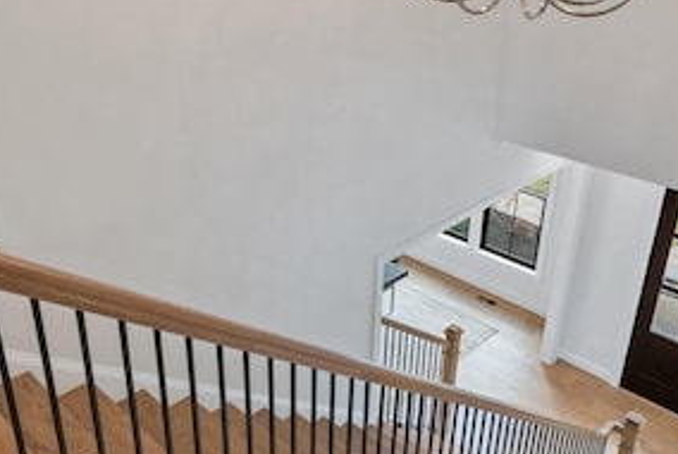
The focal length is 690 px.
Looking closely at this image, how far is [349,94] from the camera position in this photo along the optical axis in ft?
11.9

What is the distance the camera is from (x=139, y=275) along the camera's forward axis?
3030mm

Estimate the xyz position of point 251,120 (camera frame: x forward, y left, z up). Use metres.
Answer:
(3.20, 0.41, 0.50)

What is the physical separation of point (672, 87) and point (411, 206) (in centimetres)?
163

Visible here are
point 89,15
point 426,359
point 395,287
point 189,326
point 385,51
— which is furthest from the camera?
point 395,287

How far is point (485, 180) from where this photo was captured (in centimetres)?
486

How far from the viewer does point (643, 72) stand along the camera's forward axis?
399 centimetres

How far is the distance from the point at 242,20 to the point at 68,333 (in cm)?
152

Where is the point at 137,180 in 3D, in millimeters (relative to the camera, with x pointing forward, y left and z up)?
(2869, 844, 200)

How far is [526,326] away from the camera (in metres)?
7.01

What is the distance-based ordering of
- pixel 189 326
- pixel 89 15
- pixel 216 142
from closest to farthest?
1. pixel 189 326
2. pixel 89 15
3. pixel 216 142

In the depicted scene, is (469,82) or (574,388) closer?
(469,82)

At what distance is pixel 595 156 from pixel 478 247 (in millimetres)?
3177

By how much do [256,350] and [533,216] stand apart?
5.91 m

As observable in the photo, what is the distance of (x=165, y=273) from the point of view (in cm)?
313

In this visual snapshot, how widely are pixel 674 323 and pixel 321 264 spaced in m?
3.40

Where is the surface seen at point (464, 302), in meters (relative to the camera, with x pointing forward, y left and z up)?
(7.40, -1.31, -0.78)

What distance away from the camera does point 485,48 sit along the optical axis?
4.39 metres

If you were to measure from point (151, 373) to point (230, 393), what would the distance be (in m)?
0.52

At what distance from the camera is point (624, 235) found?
19.0 feet

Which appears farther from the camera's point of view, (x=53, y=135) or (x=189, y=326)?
(x=53, y=135)

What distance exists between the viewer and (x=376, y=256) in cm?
429

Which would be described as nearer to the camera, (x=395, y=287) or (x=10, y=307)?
(x=10, y=307)
